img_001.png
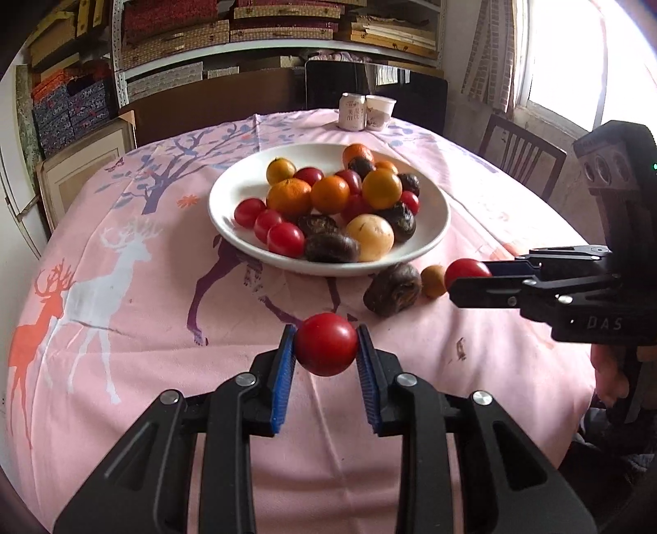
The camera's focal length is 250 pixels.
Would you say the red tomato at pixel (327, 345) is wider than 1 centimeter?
Yes.
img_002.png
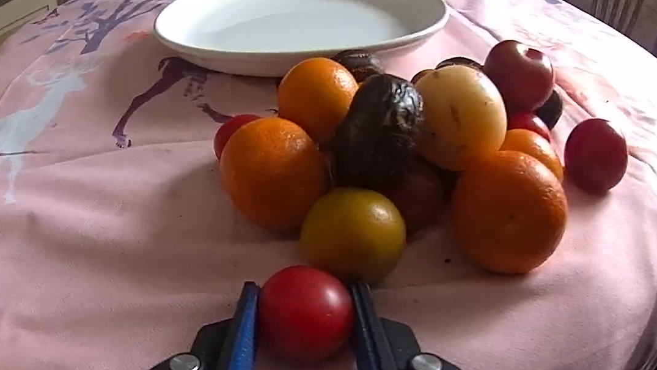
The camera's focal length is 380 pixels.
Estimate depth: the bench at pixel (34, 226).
16.6 centimeters or so.
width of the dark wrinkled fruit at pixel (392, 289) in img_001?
Something like 4.3 centimeters.
